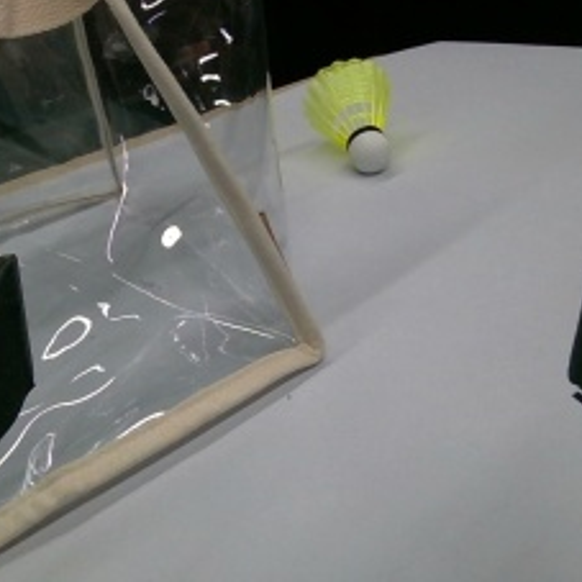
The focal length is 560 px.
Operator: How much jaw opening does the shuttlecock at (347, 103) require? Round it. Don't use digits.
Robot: Two inches.
